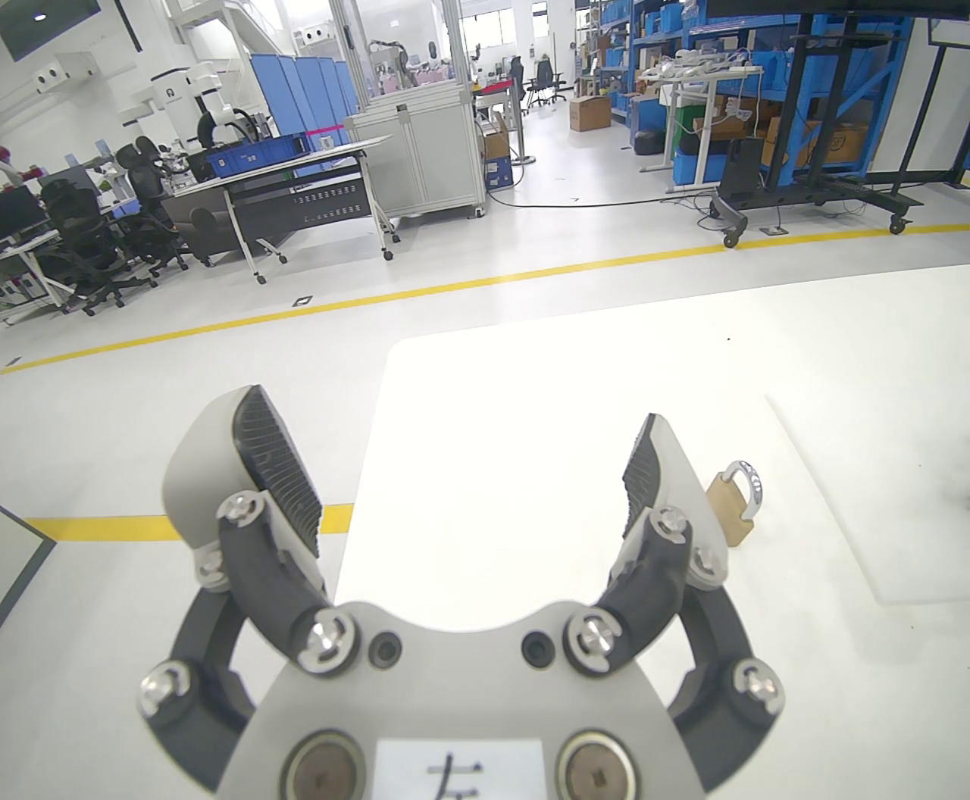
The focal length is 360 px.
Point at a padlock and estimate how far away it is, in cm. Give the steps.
Pixel: (733, 505)
Edge pixels: (725, 470), (751, 529)
Apparent span = √((751 - 725)² + (529 - 470)²) = 64 px
Physical span ≈ 4.5 cm
Distance = focal length · physical span / apparent span = 360 · 4.5 / 64 = 25.3 cm
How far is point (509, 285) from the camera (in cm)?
207.9
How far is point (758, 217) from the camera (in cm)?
215.1
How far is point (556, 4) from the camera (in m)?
4.987
